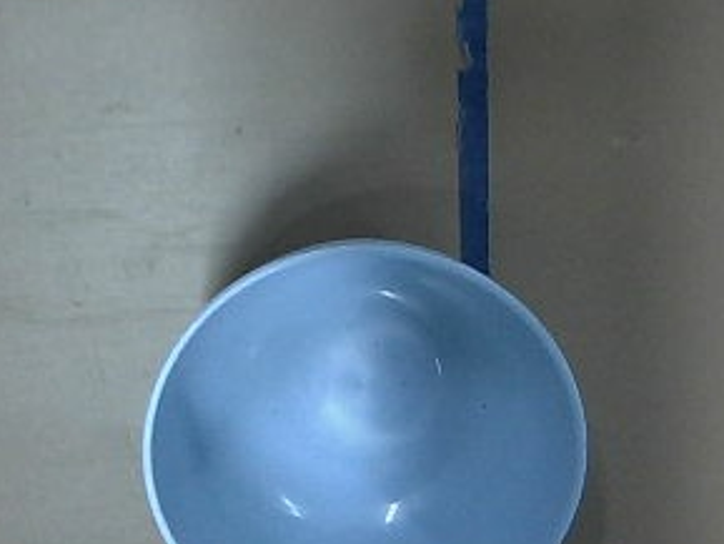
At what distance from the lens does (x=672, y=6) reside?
1.233ft

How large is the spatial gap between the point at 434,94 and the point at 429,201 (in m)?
0.037

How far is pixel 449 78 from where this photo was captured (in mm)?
383

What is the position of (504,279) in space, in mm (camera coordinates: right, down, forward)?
(50, 2, 407)

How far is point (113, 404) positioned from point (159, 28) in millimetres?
136

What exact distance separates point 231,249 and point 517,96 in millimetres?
111

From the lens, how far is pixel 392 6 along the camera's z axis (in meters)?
0.375

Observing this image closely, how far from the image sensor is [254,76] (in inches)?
15.06

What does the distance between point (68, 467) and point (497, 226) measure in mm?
177

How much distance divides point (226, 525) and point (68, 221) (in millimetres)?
116

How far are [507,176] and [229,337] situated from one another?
109mm

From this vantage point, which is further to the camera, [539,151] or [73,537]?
[73,537]

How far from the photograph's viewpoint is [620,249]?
40.3 centimetres

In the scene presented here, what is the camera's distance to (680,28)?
37.8 cm

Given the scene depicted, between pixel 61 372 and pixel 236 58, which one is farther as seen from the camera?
pixel 61 372

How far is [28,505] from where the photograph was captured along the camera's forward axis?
1.415ft

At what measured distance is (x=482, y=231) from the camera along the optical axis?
1.314 ft

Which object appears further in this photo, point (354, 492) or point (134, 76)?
point (354, 492)

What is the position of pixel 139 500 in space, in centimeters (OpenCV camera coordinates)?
(-8.2, 8.3, 43.2)

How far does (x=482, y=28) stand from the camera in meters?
0.378

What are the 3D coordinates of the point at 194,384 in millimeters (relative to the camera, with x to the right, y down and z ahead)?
(-55, 37, 387)
